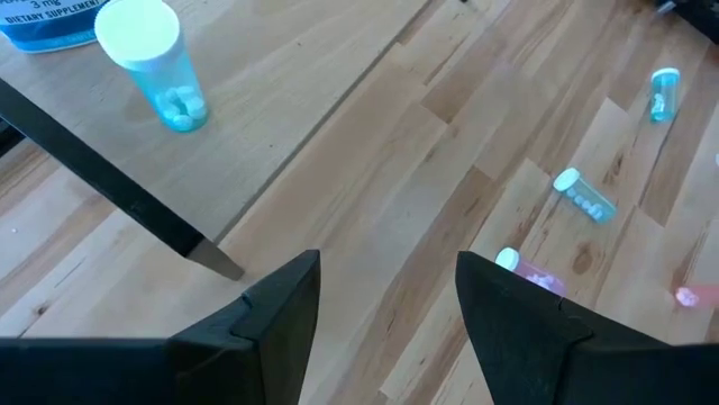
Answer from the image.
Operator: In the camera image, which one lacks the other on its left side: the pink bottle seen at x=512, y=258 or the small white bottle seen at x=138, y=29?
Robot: the small white bottle
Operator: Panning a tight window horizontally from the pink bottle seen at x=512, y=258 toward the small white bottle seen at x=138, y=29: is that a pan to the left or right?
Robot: left
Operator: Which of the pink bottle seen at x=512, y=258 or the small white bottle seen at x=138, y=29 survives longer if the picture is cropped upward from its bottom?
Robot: the small white bottle
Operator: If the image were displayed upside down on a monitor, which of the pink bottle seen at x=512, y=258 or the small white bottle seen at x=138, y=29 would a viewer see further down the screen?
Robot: the small white bottle
